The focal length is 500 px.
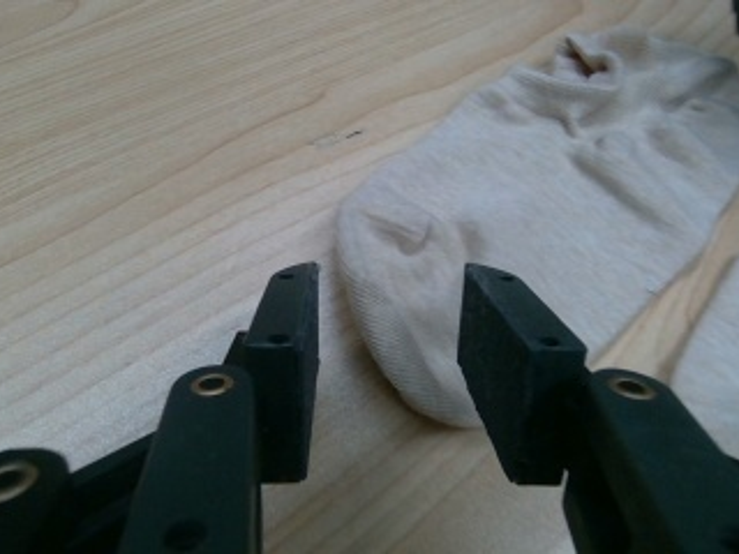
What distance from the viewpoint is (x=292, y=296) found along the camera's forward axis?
0.09 m

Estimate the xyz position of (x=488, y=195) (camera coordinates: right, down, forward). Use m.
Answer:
(0.036, -0.025, 0.155)

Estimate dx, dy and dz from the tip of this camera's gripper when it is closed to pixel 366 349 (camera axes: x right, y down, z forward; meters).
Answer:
(-0.004, 0.010, 0.010)

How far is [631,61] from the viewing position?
7.51 inches

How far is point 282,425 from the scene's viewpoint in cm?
7.5

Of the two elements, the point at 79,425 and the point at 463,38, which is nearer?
the point at 79,425

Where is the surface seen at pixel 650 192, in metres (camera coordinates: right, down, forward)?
(0.089, -0.027, 0.163)

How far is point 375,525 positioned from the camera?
0.10m

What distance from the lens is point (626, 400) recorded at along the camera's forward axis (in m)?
0.07

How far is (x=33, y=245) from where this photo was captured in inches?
4.99

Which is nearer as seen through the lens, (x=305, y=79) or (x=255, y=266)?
(x=255, y=266)

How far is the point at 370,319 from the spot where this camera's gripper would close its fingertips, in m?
0.008

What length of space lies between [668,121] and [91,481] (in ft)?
0.67

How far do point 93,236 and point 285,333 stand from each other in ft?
0.28

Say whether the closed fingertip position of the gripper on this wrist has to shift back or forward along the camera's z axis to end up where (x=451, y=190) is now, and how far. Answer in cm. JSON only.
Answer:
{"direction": "forward", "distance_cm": 4.0}

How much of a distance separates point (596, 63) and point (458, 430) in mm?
150

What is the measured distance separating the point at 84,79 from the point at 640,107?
0.636 feet

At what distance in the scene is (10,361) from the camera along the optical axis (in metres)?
0.11

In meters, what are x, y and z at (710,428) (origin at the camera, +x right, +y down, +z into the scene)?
(0.081, 0.036, 0.123)

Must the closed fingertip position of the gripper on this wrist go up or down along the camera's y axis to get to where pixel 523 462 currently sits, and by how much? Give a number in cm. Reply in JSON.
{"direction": "down", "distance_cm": 2.0}

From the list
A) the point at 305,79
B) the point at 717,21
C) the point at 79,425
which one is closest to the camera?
the point at 79,425

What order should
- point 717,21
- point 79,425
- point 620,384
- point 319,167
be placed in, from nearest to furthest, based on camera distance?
point 620,384 → point 79,425 → point 319,167 → point 717,21

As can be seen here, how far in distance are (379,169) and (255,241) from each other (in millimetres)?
45

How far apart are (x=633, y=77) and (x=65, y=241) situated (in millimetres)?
195

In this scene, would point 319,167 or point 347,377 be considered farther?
point 319,167

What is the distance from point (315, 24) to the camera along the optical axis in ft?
0.63

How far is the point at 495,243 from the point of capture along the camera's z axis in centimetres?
14.5
